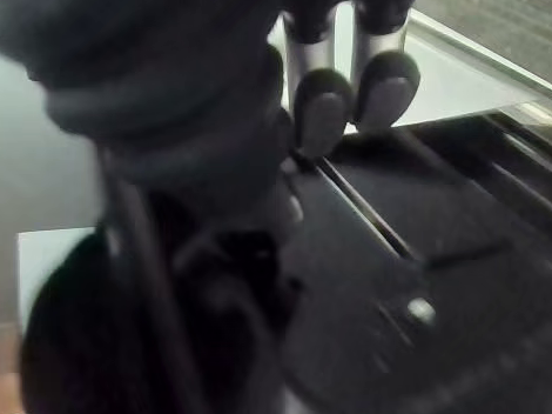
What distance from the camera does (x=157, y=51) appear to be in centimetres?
4.4

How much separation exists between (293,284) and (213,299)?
0.101ft

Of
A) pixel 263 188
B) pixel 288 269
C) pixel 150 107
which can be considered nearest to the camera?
pixel 150 107

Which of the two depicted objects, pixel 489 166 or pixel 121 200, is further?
pixel 489 166

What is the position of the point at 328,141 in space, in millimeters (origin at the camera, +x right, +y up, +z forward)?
(13, 16, 89)

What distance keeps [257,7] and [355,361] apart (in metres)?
0.085

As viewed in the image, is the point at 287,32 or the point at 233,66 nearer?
the point at 233,66

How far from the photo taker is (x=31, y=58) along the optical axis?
44 millimetres

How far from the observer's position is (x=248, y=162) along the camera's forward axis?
0.064 meters

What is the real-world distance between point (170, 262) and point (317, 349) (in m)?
0.052

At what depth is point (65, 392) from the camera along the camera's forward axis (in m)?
0.061

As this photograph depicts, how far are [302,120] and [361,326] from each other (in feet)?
0.225

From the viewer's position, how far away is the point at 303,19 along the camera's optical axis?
0.067 metres

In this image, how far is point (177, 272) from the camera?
0.075 m

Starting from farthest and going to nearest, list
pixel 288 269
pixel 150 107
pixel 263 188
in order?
pixel 288 269 → pixel 263 188 → pixel 150 107

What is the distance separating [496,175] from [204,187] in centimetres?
10.9

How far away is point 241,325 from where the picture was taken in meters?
0.077

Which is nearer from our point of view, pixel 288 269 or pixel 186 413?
pixel 186 413

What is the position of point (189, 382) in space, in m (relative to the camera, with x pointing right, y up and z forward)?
(-0.016, -0.032, 0.064)

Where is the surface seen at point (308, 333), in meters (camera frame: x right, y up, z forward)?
(0.009, -0.037, 0.102)

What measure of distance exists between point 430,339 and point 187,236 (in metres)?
0.067

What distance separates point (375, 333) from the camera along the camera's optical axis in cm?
11.3

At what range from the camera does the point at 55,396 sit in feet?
0.200
